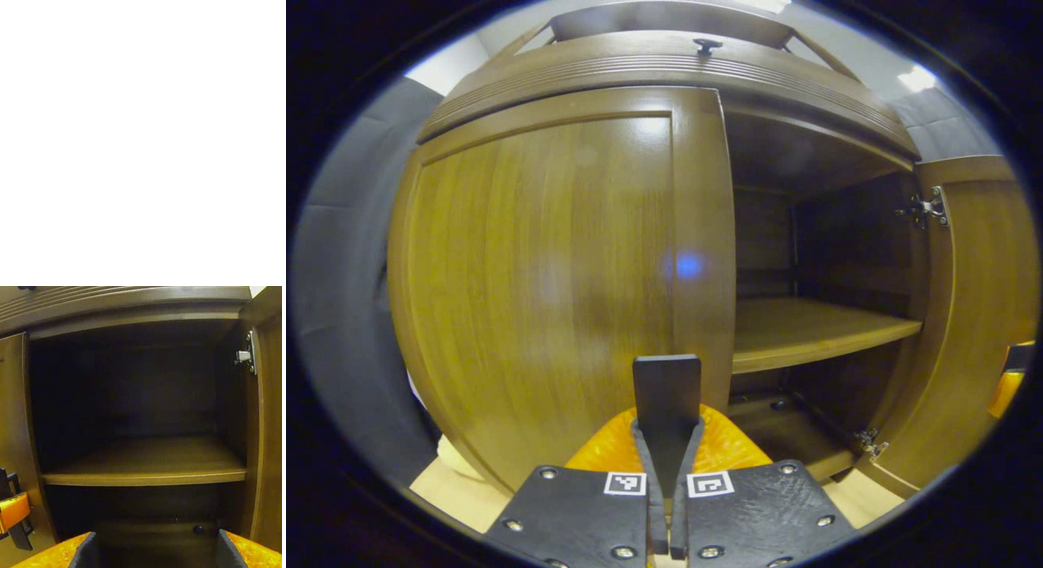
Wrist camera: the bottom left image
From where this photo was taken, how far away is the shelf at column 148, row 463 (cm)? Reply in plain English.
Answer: Somewhere near 36.7 cm.
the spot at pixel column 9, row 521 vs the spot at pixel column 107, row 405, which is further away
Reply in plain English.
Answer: The spot at pixel column 107, row 405 is further.
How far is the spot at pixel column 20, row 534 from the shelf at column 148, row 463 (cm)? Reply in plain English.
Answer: Around 22.8 cm.
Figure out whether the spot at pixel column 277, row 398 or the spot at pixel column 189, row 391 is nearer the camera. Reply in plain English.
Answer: The spot at pixel column 277, row 398 is the nearer one.
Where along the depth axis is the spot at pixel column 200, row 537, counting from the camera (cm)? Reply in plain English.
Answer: I'd say 55.0 cm.
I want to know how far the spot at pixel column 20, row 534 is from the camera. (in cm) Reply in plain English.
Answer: It's roughly 27.5 cm from the lens.
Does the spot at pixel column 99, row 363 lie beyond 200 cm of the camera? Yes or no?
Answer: No
